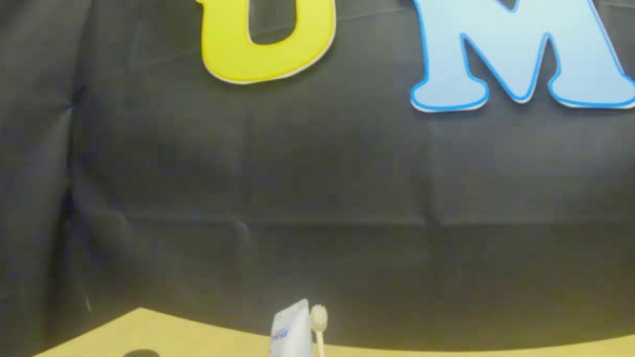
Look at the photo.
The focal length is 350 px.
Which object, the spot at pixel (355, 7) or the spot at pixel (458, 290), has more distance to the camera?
I think the spot at pixel (355, 7).
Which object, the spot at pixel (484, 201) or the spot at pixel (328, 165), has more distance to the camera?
I think the spot at pixel (328, 165).
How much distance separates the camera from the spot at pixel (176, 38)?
Depth: 57.6 cm.
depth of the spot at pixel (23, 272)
It's roughly 51.0 cm from the lens.
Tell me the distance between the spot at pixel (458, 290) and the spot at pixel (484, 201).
About 13.6 cm, straight-line.
